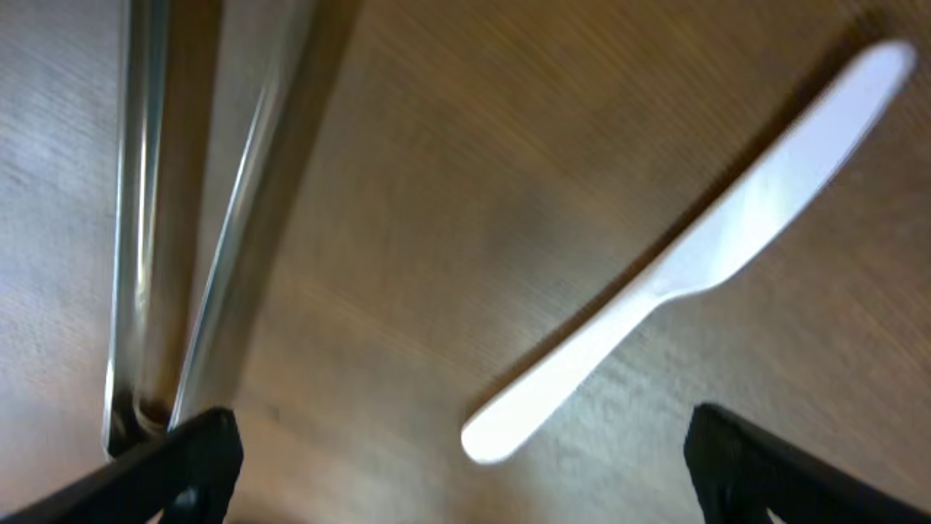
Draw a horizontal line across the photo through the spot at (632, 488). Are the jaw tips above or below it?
Above
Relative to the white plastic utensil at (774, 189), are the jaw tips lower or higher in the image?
Lower
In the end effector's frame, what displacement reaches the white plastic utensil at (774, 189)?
Right 8.6 centimeters, then up 3.3 centimeters, then forward 5.6 centimeters
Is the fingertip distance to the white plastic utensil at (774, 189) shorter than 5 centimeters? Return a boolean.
False
